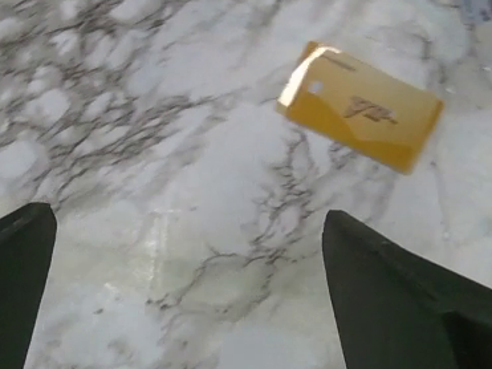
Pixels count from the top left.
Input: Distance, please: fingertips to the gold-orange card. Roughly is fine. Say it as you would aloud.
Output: Two hundred twenty millimetres
